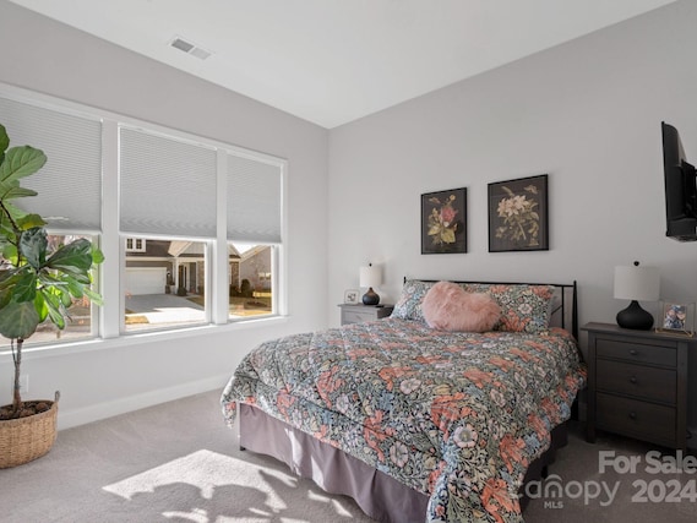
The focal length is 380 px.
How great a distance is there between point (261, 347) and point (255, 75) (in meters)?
2.59

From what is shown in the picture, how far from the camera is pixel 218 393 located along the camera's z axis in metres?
3.63

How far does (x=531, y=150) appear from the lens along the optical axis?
3.37 meters

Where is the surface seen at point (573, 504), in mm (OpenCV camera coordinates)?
(1158, 1249, 2009)

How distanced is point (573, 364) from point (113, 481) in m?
3.02

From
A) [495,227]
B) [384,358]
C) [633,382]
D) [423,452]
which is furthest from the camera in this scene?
[495,227]

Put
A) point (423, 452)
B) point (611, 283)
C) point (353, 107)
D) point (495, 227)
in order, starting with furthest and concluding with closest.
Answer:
point (353, 107)
point (495, 227)
point (611, 283)
point (423, 452)

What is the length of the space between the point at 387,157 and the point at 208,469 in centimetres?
349

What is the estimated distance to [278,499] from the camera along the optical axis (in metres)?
2.00

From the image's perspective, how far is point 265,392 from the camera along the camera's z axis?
7.56ft

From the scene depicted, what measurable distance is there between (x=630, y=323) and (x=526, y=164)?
1.51 m

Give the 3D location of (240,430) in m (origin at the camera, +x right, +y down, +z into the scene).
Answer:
(-0.72, 1.13, 2.51)

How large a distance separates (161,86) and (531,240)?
354cm

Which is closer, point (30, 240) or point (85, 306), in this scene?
point (30, 240)

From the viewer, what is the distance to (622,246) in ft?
9.61

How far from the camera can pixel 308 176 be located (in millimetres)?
4717

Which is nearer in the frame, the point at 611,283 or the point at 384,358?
the point at 384,358

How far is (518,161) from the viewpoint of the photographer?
344 centimetres

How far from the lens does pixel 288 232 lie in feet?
14.7

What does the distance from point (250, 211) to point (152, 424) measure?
7.37ft

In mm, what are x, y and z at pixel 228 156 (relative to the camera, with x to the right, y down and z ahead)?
(-1255, -1099, 3914)

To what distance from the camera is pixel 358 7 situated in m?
2.67

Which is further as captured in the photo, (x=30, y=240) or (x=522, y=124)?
(x=522, y=124)
